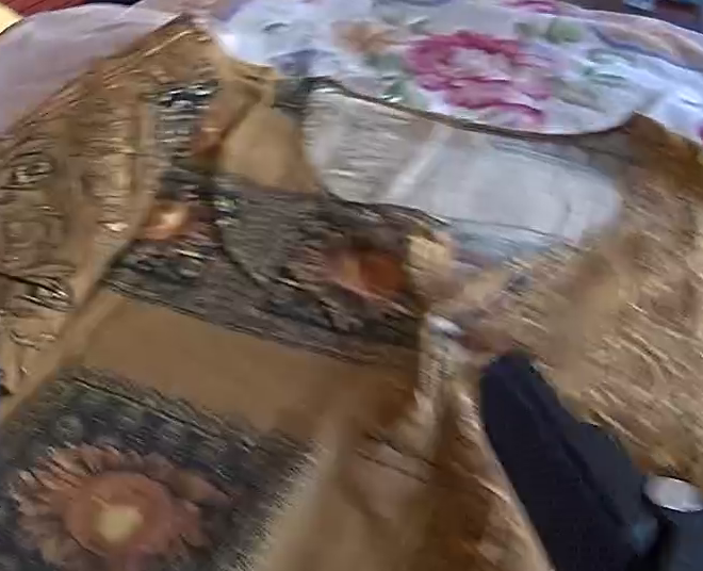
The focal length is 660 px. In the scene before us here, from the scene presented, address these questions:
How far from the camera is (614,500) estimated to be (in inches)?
3.32

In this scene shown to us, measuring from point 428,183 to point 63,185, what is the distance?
17.2cm

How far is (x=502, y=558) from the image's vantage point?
0.601ft

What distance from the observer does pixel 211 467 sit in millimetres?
208

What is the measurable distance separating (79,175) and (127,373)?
111 mm

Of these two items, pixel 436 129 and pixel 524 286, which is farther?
pixel 436 129

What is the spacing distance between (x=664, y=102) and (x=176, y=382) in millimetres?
915

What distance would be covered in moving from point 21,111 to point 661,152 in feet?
1.122

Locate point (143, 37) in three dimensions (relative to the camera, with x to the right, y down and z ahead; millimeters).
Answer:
(-114, -137, 344)

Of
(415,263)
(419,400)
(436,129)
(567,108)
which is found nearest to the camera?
(419,400)

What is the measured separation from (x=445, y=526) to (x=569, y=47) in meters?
1.018

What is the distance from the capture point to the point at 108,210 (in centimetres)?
28.6

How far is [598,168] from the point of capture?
0.335 metres

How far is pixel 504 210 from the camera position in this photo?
0.307 m

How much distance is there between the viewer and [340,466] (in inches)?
8.30

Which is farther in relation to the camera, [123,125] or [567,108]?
[567,108]

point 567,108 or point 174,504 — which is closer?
point 174,504

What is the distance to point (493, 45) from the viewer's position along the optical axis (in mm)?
1026

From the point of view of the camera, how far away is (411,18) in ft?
3.558

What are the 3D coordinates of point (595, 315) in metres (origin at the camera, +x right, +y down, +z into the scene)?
(0.098, 0.014, 0.259)

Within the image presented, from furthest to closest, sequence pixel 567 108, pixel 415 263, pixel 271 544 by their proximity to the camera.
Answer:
pixel 567 108
pixel 415 263
pixel 271 544

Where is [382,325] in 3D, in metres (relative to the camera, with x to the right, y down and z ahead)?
(0.012, 0.015, 0.253)

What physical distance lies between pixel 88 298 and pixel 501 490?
0.561 ft
